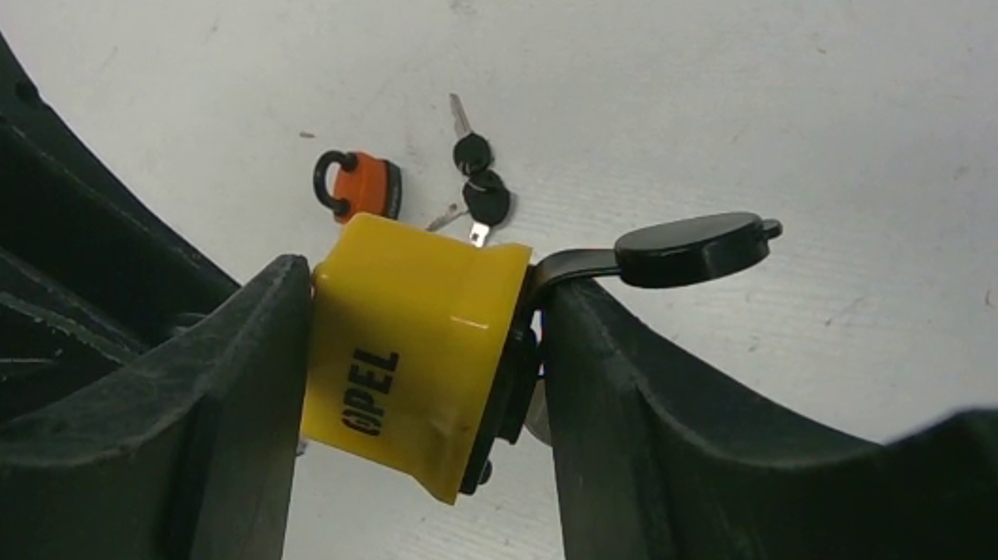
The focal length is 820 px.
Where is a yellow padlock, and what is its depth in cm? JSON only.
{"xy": [415, 336], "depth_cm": 13.2}
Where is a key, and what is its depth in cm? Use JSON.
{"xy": [472, 151], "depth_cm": 47.4}
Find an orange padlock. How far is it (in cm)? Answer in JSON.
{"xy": [366, 193], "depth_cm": 46.1}
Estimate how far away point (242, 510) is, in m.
0.09
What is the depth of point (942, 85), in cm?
38.5
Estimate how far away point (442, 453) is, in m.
0.14
